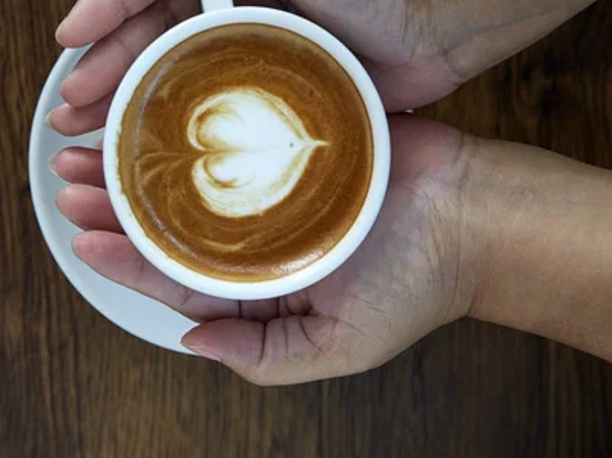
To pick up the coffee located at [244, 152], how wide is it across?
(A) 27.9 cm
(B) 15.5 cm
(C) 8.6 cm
C
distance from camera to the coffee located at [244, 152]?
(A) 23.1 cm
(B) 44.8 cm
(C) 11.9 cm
B
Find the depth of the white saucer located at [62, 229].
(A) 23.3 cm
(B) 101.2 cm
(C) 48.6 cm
C
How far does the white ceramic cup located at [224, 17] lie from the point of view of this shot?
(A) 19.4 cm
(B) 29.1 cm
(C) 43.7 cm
C
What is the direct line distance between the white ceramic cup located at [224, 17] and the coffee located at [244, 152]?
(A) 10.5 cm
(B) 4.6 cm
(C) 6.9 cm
B
